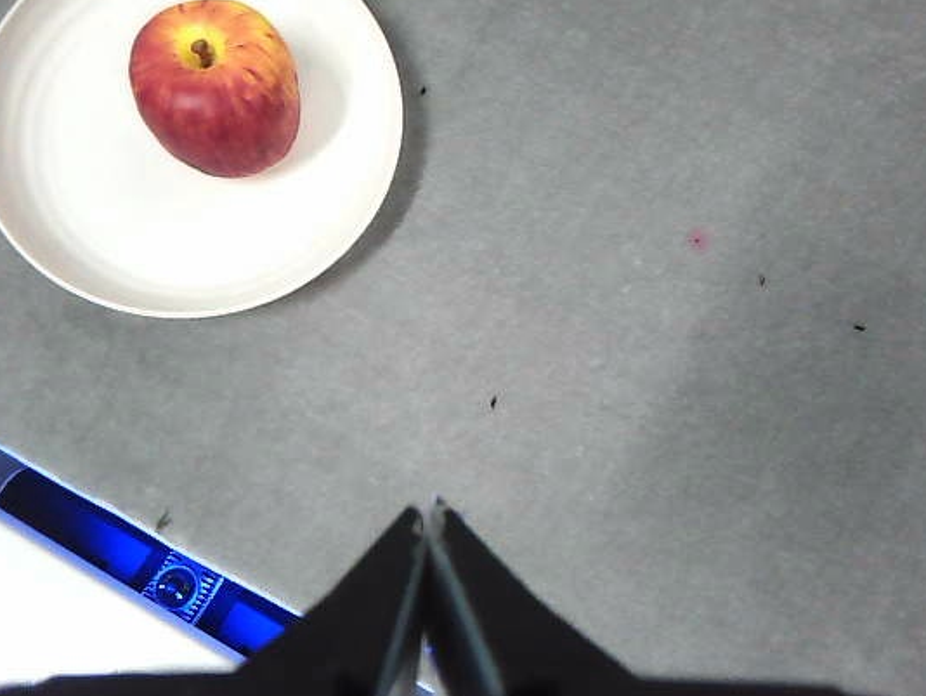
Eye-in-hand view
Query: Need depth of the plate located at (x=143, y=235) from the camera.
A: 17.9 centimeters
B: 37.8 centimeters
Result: B: 37.8 centimeters
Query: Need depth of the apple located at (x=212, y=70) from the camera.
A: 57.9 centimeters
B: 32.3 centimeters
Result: B: 32.3 centimeters
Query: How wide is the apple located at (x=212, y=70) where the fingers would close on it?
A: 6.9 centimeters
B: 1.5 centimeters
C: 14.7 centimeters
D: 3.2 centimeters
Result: A: 6.9 centimeters
